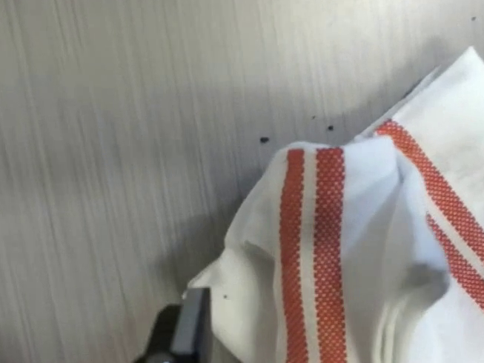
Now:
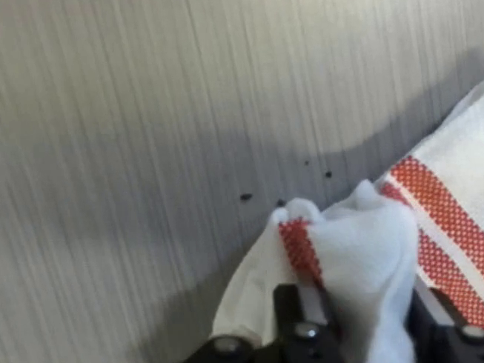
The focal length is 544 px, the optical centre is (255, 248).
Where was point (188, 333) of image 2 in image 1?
[207, 249]
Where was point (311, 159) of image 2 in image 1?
[317, 115]
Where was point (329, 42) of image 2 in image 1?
[336, 25]
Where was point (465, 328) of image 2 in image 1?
on the gripper
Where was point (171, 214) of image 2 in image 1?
[204, 149]
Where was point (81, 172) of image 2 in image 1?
[136, 109]
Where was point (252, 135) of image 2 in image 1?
[272, 91]
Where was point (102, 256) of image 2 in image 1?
[145, 179]
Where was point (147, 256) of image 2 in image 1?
[181, 182]
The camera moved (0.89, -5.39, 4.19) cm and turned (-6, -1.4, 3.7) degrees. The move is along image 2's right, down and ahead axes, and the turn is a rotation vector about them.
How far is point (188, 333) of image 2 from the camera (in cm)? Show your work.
Same point in image 1: (207, 249)
Lens distortion: small
Without the rotation = (207, 249) rotated by (6, 1.4, -3.7) degrees = (218, 195)
Disparity in y = 195 - 333 = -138 px
Pixels from centre = 195 - 248 = -53 px
Depth = (focal length · move down - pixels from centre · move ahead) / disparity = (544 · (-5.39) - (-53) · 4.19) / (-138) = (-2932.16 - (-222.07)) / (-138) = -2710.09 / (-138) = 19.6 cm
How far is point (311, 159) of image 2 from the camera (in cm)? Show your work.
Same point in image 1: (317, 115)
Lens distortion: small
Without the rotation = (317, 115) rotated by (6, 1.4, -3.7) degrees = (322, 48)
Disparity in y = 48 - 159 = -111 px
Pixels from centre = 48 - 248 = -200 px
Depth = (focal length · move down - pixels from centre · move ahead) / disparity = (544 · (-5.39) - (-200) · 4.19) / (-111) = (-2932.16 - (-838)) / (-111) = -2094.16 / (-111) = 18.9 cm
